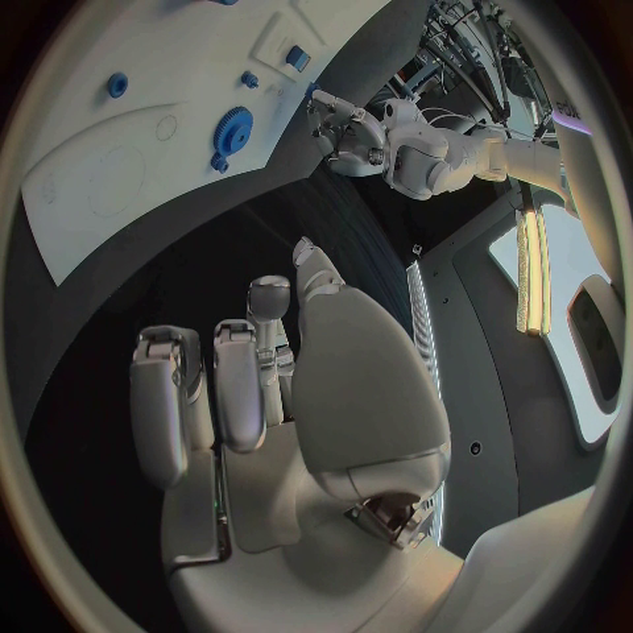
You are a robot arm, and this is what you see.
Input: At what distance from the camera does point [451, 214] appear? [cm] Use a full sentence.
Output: In camera coordinates, point [451, 214] has a depth of 214.2 centimeters.
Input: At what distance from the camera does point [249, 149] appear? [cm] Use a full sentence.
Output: In camera coordinates, point [249, 149] has a depth of 24.6 centimeters.
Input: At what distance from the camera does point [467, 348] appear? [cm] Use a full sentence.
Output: In camera coordinates, point [467, 348] has a depth of 126.2 centimeters.
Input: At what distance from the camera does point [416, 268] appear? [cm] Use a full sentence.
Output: In camera coordinates, point [416, 268] has a depth of 261.0 centimeters.
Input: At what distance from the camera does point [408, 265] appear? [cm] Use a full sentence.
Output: In camera coordinates, point [408, 265] has a depth of 280.5 centimeters.
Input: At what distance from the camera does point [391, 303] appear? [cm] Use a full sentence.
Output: In camera coordinates, point [391, 303] has a depth of 165.4 centimeters.
